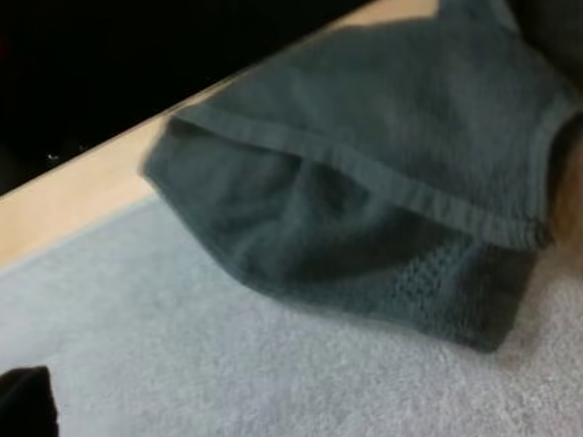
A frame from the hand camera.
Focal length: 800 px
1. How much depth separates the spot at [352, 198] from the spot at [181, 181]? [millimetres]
64
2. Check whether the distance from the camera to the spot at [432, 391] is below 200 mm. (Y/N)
N
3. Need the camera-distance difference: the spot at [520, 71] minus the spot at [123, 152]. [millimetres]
-132
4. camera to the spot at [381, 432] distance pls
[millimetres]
298
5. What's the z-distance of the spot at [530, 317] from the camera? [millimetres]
293
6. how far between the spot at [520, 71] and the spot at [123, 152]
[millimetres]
226
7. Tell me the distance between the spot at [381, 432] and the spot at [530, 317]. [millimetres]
70
